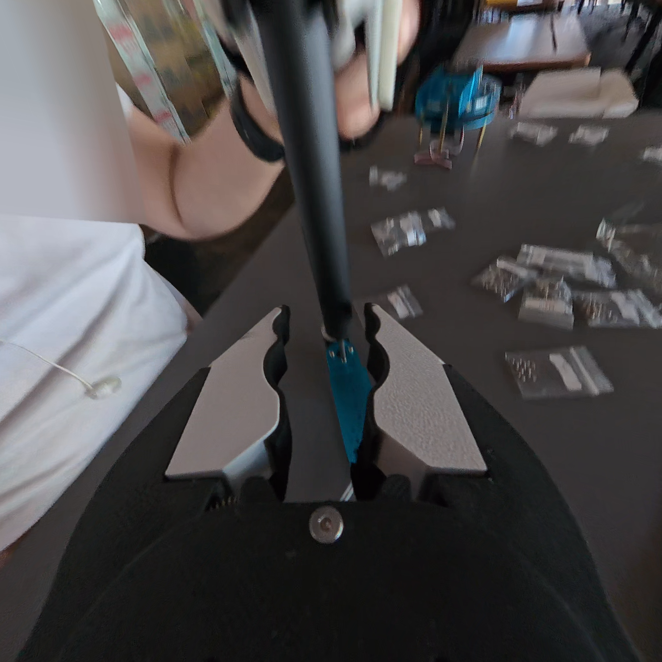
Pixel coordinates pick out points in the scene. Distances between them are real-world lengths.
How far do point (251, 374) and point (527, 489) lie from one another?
0.250 feet

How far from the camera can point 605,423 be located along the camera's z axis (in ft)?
0.655

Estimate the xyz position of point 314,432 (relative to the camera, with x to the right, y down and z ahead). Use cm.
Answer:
(-1.3, 8.1, 22.0)

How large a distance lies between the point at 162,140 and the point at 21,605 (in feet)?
1.333

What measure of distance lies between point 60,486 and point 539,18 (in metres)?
3.822

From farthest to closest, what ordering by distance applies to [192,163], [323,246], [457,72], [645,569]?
[457,72] → [192,163] → [645,569] → [323,246]

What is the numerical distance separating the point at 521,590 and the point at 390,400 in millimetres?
44

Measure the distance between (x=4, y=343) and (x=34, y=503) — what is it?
0.382 feet

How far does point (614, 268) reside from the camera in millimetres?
280

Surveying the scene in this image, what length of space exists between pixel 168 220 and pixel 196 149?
9.3 centimetres

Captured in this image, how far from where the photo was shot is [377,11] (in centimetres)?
7.9

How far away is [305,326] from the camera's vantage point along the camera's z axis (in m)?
0.284

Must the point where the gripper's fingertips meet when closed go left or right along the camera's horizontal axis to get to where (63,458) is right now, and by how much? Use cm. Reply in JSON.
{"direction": "left", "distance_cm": 19.4}

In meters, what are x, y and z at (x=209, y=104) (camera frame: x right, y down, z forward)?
(-1.156, -2.150, 2.641)

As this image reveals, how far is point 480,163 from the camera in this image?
17.08 inches

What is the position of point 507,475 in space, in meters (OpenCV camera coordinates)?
(0.039, 0.032, 0.062)

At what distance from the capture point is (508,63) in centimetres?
167.1

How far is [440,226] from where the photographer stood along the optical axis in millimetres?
354

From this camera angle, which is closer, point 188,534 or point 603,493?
point 188,534

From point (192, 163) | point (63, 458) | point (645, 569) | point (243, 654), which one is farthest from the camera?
point (192, 163)

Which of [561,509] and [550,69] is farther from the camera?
[550,69]

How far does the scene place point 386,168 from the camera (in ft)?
1.510

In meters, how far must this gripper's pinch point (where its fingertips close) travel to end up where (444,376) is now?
0.080

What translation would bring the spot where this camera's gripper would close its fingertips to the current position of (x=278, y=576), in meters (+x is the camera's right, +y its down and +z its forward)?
(-0.007, 0.052, -0.109)

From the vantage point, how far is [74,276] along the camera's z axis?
21.4cm

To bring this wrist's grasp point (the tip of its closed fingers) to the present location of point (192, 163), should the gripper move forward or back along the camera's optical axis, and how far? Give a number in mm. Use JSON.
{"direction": "forward", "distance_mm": 139}

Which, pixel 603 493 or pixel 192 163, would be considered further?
pixel 192 163
